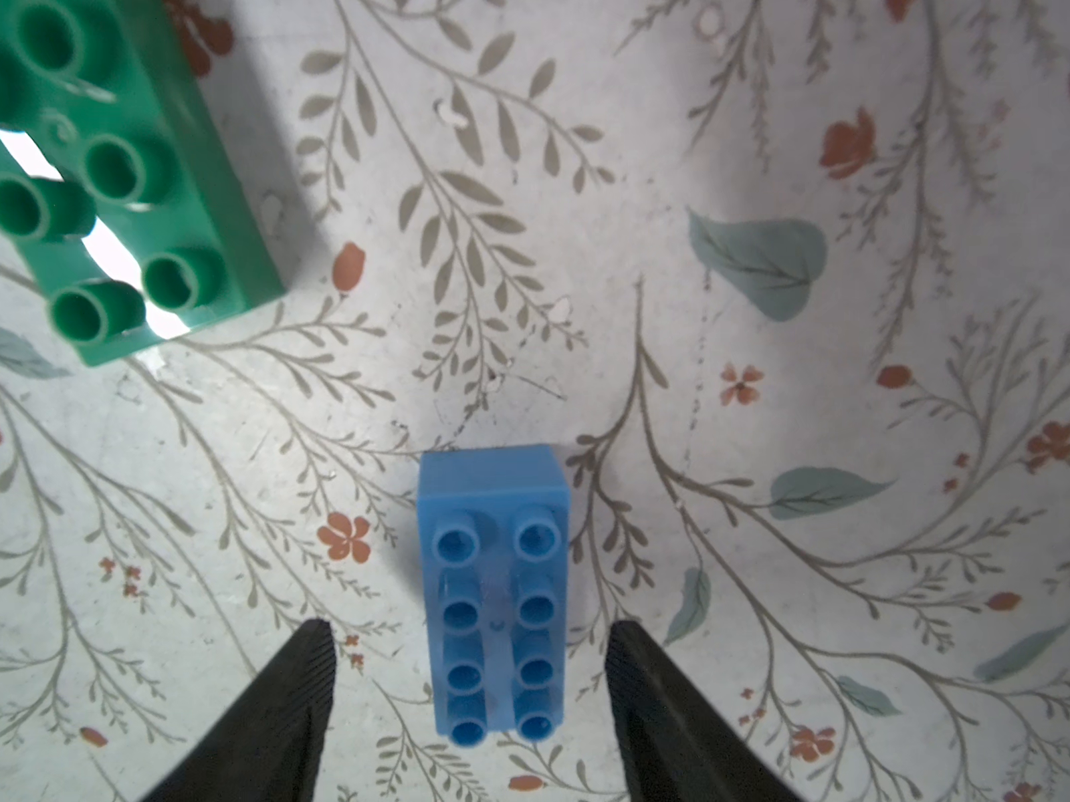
[request] I'd like to know the distance between the tabletop at pixel <735, 138> and the light-blue brick at pixel <491, 590>. In inches, please. Roughly is fine.
[reply] 4
[request] What's the range from the camera to the light-blue brick at pixel <491, 590>, in inches? Roughly is fine.
[reply] 4
[request] Is the light-blue brick at pixel <491, 590> small enough across to fit a 0.53 inches opening? Yes or no?
[reply] no
